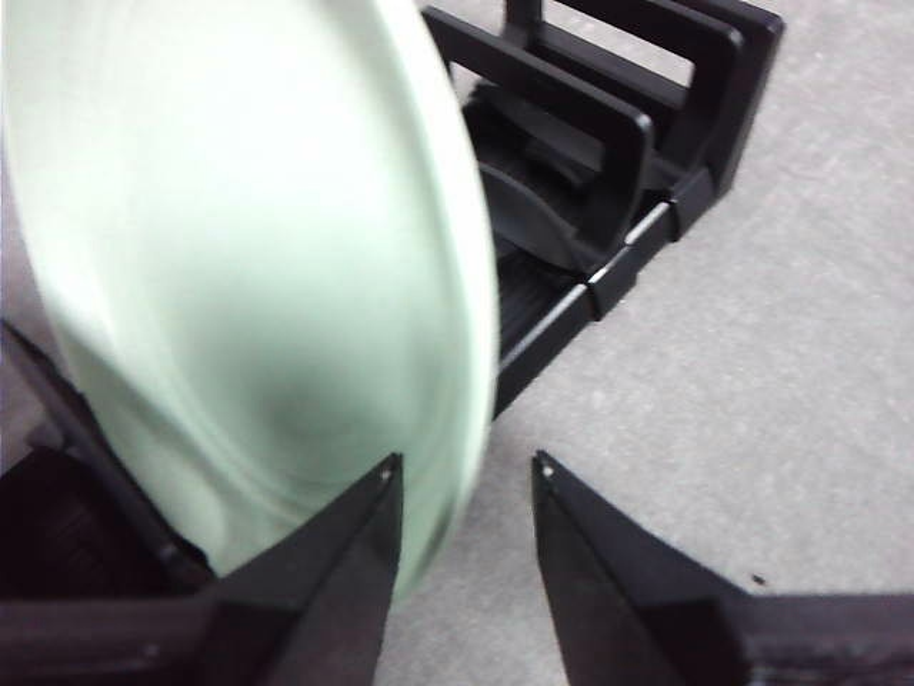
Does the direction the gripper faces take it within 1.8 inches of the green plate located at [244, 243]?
no
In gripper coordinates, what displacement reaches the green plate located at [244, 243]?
left by 2.4 inches, up by 1.4 inches, forward by 2.5 inches
